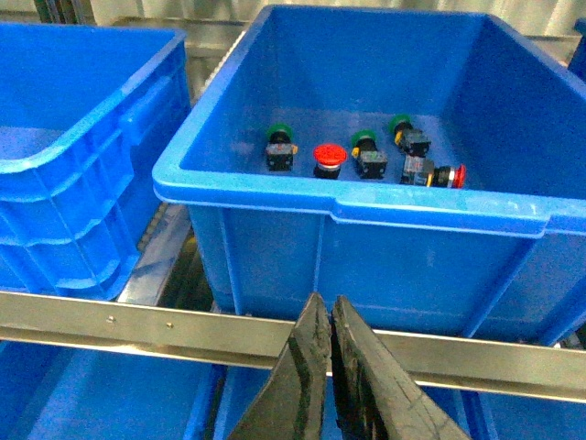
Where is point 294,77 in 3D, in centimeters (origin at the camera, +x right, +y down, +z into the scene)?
(0.2, -26.0, 64.1)

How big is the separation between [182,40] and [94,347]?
0.38 m

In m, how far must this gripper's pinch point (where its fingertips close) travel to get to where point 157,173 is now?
0.17

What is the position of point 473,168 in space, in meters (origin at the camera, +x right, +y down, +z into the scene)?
(0.267, -0.085, 0.538)

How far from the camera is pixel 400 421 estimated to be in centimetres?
6.1

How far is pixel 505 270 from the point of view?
0.26m

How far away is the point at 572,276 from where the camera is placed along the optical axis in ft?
0.88

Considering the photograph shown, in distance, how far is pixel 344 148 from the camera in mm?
578

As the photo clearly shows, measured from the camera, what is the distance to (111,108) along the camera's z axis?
322 millimetres

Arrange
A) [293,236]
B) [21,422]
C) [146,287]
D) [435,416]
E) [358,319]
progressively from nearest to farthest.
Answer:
[435,416] < [358,319] < [293,236] < [146,287] < [21,422]

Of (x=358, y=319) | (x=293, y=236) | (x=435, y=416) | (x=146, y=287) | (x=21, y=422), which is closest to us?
(x=435, y=416)

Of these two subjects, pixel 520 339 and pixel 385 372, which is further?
pixel 520 339

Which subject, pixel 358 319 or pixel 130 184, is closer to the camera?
pixel 358 319

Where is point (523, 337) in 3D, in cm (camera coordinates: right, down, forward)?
(21.2, 10.3, 33.4)

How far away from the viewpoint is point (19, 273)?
314 mm

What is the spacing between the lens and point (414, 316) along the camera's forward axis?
0.31 metres

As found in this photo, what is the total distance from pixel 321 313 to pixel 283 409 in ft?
0.09

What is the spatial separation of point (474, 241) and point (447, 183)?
0.24 metres

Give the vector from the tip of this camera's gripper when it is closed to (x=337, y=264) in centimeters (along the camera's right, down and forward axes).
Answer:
(2.4, 0.7, 17.0)

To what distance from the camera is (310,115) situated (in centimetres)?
65.7

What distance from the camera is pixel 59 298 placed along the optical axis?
11.59 inches

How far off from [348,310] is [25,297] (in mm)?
314

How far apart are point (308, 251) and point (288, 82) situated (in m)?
0.47

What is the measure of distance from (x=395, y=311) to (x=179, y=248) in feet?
0.73

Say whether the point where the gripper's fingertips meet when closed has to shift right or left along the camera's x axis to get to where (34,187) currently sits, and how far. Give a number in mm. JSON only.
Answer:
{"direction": "left", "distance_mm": 194}

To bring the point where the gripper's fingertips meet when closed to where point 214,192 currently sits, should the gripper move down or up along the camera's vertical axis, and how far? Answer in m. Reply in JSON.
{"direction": "up", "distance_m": 0.042}

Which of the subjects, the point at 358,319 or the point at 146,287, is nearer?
the point at 358,319
